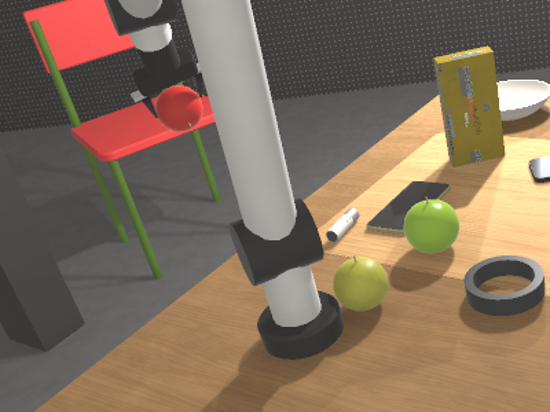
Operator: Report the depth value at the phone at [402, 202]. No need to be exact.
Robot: 1.2 meters.
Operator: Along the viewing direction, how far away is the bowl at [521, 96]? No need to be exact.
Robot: 1.4 meters.
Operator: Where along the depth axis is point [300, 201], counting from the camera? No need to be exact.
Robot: 0.9 meters.
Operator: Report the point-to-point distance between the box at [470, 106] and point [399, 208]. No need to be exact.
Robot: 0.2 meters.
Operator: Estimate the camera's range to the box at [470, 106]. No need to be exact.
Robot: 1.2 meters.
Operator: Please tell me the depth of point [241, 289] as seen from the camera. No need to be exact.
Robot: 1.1 meters.
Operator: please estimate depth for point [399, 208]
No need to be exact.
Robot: 1.1 meters.
